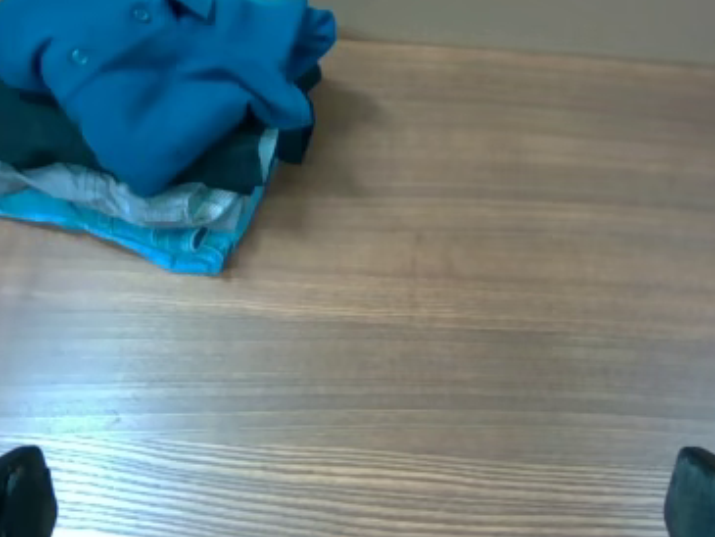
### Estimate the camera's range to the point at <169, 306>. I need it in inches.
23.4 in

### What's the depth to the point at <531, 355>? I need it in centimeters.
59.1 cm

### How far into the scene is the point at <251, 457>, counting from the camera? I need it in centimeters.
53.4 cm

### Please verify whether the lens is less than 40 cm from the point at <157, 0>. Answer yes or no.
no

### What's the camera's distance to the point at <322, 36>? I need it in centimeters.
60.0 cm

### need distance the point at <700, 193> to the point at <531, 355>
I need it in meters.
0.292 m

